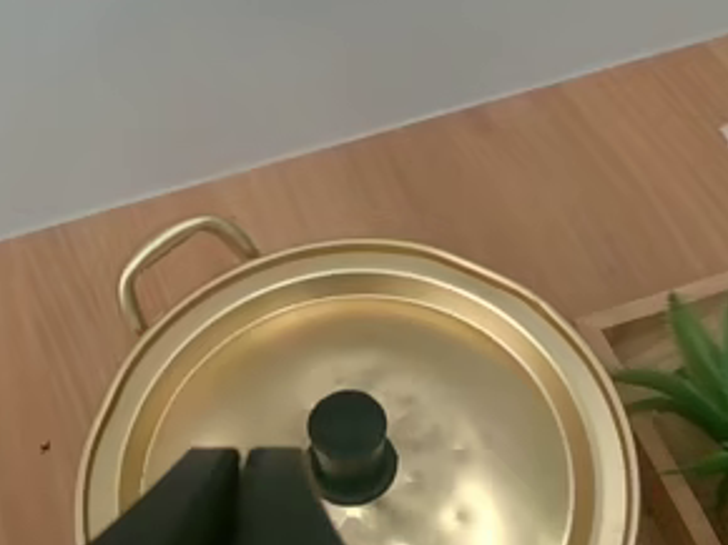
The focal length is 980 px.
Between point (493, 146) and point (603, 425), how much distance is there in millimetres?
203

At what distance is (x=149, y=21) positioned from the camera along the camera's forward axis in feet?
1.300

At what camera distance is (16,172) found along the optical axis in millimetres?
434

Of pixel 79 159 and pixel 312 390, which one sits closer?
pixel 312 390

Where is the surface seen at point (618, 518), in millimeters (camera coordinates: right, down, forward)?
(74, 72, 290)

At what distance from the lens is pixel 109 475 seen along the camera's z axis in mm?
309

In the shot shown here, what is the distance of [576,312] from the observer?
41.9 cm

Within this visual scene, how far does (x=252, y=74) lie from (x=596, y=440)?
0.745ft

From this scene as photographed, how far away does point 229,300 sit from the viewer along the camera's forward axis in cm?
34.1

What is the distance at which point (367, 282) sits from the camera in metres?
0.345

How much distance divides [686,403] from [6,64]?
29.0 cm

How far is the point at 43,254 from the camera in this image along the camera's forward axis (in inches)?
17.89

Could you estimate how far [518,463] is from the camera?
0.302 metres

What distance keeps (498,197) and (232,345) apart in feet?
0.569

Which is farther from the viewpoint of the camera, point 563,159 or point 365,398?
point 563,159

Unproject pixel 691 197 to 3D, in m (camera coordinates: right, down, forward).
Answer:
(0.150, -0.035, 0.452)

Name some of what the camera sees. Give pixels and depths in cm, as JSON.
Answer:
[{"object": "round gold metal pot", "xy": [498, 400], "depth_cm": 31.6}, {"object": "small black lid knob", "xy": [350, 443], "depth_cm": 27.9}]
